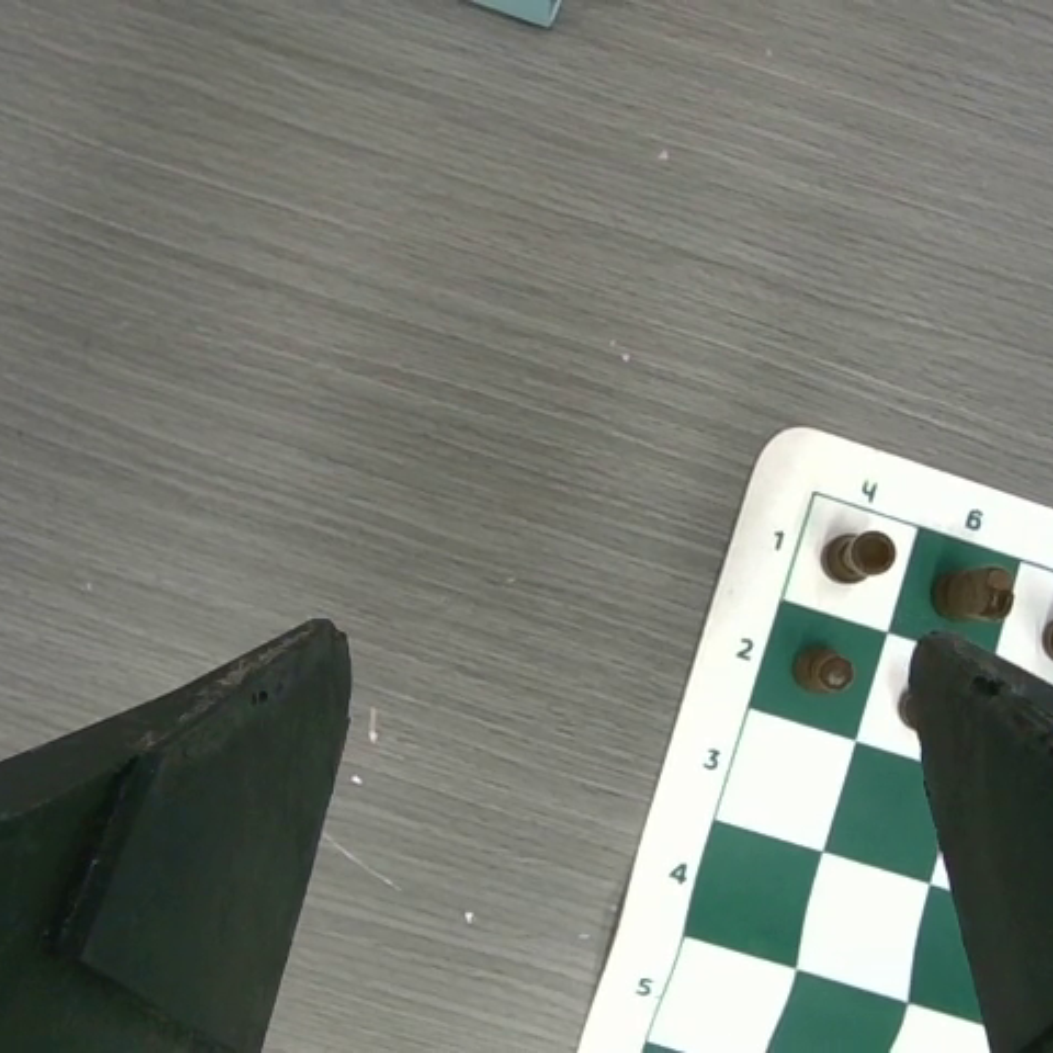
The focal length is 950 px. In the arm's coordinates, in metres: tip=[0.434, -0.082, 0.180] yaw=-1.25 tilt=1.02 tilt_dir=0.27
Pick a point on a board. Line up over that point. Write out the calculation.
Board: at (788, 948)
Going straight down, the gripper lands at: (586, 659)
Gap right in the picture ≈ 0.066 m
Gap up in the picture ≈ -0.091 m
Picture right, in the arm's axes = (cos(yaw), sin(yaw)) = (cos(-1.25), sin(-1.25)) = (0.315, -0.949)
Picture up, in the arm's axes = (-sin(yaw), cos(yaw)) = (0.949, 0.315)
Move = gap right · picture right + gap up · picture up = 0.066 · (0.315, -0.949) + (-0.091) · (0.949, 0.315) = (-0.066, -0.091) m
Target = tip + move = (0.434, -0.082) + (-0.066, -0.091) = (0.368, -0.173) m
Length of the move = √((-0.066)² + (-0.091)²) = 0.112 m
Lined up before the move (within 0.02 m)? 0.112 ≥ 0.02, so no
